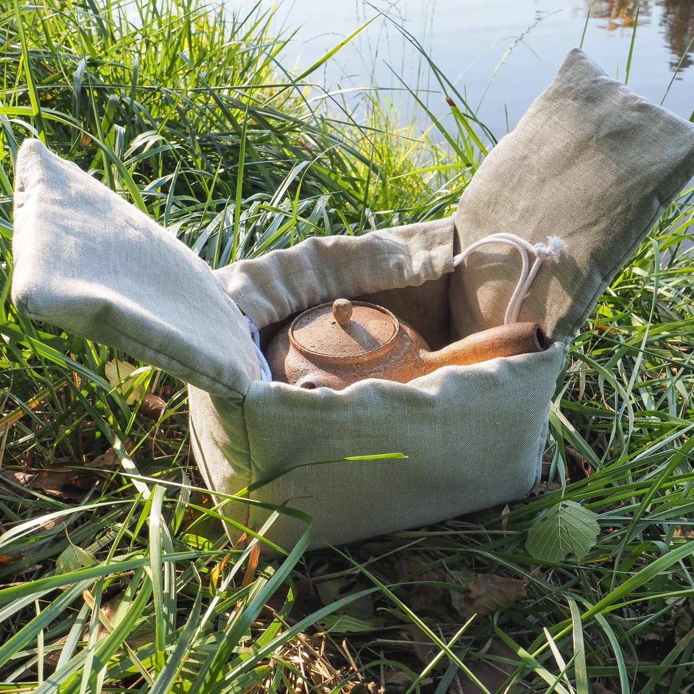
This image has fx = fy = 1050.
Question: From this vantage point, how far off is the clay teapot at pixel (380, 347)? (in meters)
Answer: It's about 0.61 m away.

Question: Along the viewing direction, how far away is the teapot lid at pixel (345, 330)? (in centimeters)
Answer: That's 62 cm.

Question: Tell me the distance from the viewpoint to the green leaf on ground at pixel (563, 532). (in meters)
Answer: 0.58 m, roughly.

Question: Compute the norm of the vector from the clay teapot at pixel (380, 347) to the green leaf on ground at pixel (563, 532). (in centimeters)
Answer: approx 15 cm

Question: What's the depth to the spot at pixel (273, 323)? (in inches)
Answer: I'd estimate 26 in.

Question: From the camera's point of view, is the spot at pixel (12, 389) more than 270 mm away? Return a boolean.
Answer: true

